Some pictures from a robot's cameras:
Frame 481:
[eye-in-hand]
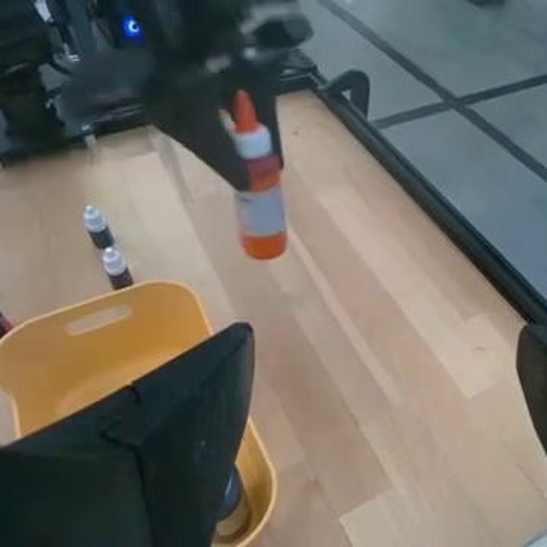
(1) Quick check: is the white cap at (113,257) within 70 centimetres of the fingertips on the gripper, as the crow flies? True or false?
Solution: True
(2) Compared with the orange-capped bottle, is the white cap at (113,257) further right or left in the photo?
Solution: Left
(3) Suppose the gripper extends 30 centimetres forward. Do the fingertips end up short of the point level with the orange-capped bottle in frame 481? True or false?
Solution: False
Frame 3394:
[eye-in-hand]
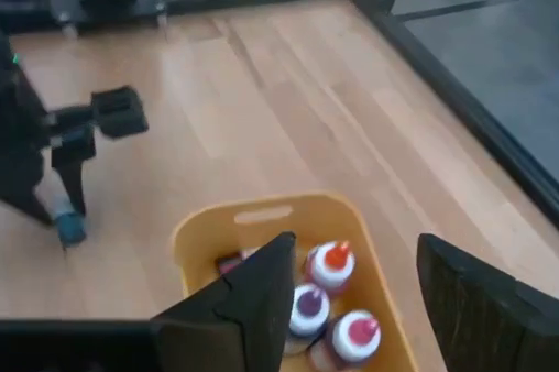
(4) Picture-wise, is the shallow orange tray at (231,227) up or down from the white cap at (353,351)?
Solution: Up
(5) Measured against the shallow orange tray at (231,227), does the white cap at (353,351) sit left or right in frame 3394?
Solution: Right
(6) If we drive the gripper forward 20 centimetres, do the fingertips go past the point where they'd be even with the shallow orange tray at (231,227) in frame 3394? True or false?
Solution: True
